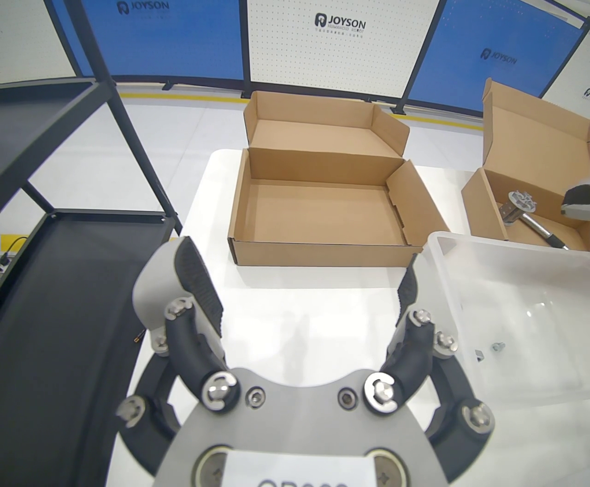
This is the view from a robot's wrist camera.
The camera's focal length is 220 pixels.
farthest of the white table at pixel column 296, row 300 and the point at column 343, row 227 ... the point at column 343, row 227
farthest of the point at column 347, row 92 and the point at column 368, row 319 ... the point at column 347, row 92
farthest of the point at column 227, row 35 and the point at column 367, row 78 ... the point at column 367, row 78
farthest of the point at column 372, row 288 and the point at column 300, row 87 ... the point at column 300, row 87
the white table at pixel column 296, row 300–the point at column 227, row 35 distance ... 2.075 m
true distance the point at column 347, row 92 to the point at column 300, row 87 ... 0.404 m
